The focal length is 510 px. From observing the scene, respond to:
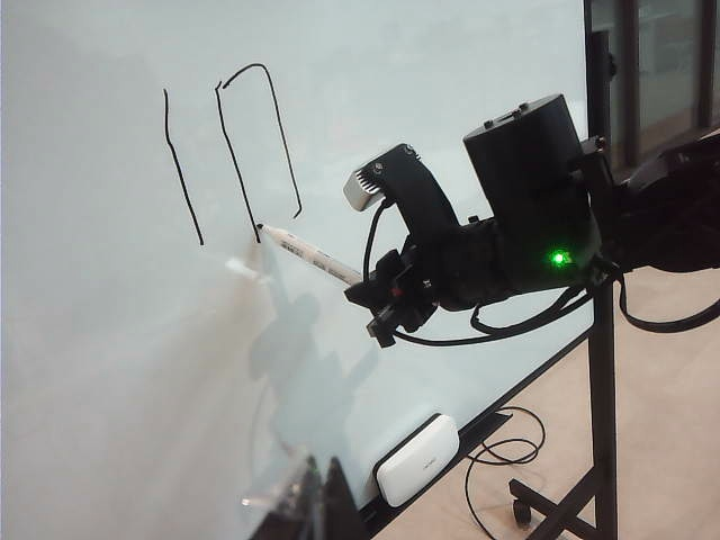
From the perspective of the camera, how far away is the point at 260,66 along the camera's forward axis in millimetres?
447

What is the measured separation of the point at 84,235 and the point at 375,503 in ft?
1.509

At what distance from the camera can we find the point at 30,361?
0.383 meters

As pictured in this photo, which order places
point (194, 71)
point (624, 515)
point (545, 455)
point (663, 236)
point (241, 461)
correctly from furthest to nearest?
point (545, 455) > point (624, 515) > point (241, 461) > point (194, 71) > point (663, 236)

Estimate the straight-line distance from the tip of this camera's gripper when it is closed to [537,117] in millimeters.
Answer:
241

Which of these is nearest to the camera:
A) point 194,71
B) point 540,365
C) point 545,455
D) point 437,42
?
point 194,71

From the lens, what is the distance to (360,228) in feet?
1.796

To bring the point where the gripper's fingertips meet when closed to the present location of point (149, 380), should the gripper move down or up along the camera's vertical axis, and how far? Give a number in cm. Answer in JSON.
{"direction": "down", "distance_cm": 5.6}

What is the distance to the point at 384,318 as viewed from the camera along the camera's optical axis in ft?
1.111

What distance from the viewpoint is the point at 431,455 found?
65.0cm

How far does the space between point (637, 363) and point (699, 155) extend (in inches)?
69.80

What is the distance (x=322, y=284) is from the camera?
53.2 cm

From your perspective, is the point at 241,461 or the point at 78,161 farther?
the point at 241,461

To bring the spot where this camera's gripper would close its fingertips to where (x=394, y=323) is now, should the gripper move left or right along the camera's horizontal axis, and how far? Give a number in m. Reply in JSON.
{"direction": "right", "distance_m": 0.026}

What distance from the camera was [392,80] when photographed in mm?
534

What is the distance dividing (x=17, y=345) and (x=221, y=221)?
17.8 centimetres

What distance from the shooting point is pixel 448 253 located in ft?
1.158

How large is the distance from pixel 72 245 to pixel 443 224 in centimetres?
27.6

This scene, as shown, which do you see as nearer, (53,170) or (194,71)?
(53,170)

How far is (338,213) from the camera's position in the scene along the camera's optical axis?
526 mm

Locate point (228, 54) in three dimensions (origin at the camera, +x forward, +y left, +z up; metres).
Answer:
(0.427, 0.117, 0.180)

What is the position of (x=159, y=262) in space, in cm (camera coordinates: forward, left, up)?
(42.7, 17.6, 0.7)

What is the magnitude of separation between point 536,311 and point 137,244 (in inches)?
22.94

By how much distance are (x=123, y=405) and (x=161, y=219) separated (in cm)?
16.0

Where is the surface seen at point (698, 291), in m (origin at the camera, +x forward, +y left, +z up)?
(2.148, -1.373, -0.086)

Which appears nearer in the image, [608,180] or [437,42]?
[608,180]

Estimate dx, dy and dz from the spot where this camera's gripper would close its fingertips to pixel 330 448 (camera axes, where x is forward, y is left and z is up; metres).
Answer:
(0.488, 0.036, -0.164)
